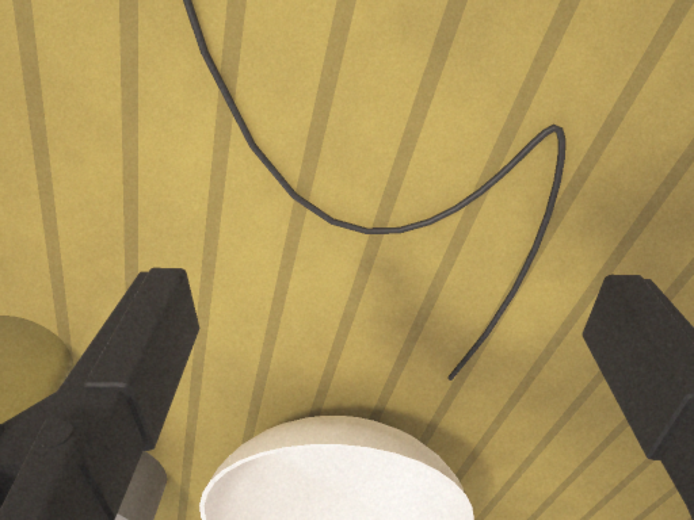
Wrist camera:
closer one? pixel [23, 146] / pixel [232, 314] Pixel [23, 146]
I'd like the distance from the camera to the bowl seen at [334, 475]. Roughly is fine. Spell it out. Fifteen inches
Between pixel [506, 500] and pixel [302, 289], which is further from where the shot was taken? Pixel [506, 500]
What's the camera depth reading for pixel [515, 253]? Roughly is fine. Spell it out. Ten inches
